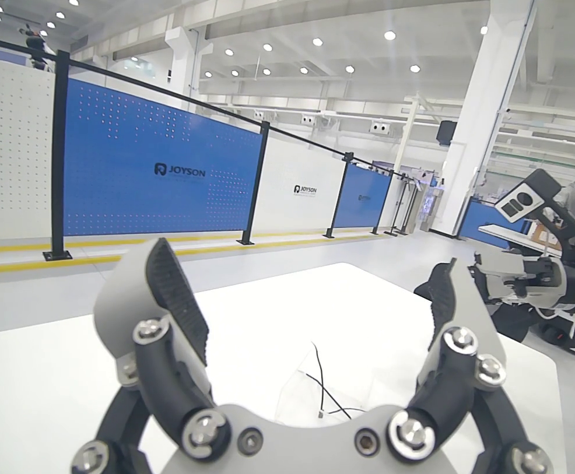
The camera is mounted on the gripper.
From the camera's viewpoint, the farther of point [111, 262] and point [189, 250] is point [189, 250].
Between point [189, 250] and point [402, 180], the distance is 3.75 m.
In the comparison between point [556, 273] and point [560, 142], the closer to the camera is point [556, 273].
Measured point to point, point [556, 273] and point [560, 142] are 6.23 m apart.
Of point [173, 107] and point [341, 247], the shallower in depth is point [173, 107].
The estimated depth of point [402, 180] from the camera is 4.68 m.
